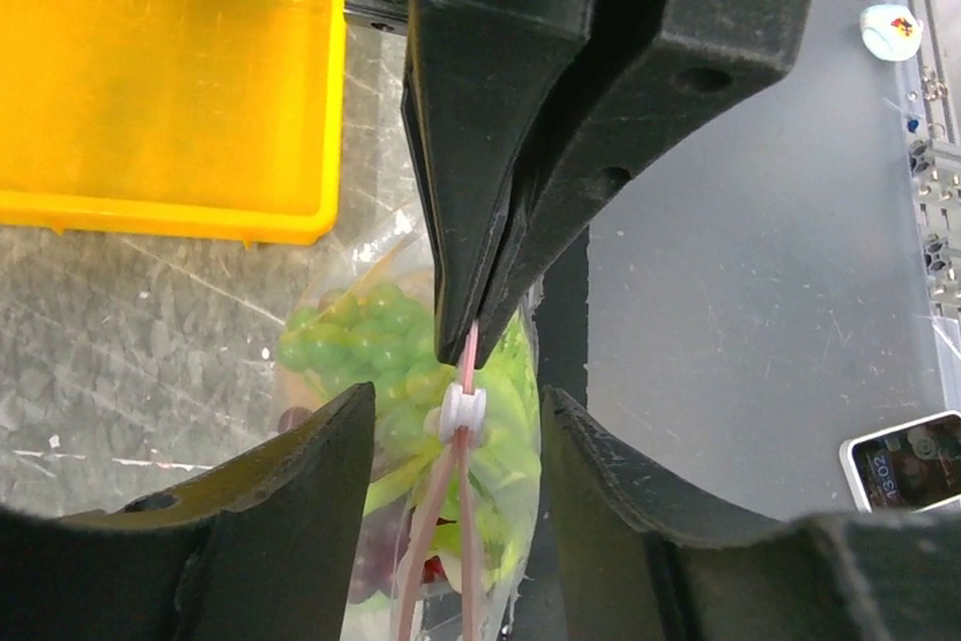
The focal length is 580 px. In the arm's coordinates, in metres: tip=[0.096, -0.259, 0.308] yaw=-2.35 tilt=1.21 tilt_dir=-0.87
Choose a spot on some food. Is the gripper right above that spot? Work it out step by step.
Food: pixel (358, 336)
Going straight down, the gripper lands at: (457, 395)
Error right in the image ≈ -0.024 m
Error up in the image ≈ 0.042 m
Image right, in the arm's axes = (cos(yaw), sin(yaw)) = (cos(-2.35), sin(-2.35)) = (-0.703, -0.711)
Image up, in the arm's axes = (-sin(yaw), cos(yaw)) = (0.711, -0.703)
Move = error right × image right + error up × image up = -0.024 × (-0.703, -0.711) + 0.042 × (0.711, -0.703) = (0.047, -0.012) m
Target = tip + move = (0.096, -0.259) + (0.047, -0.012) = (0.143, -0.271) m
Distance to move = √(0.047² + (-0.012)²) = 0.049 m
Lined up (within 0.02 m)? 0.049 ≥ 0.02, so no
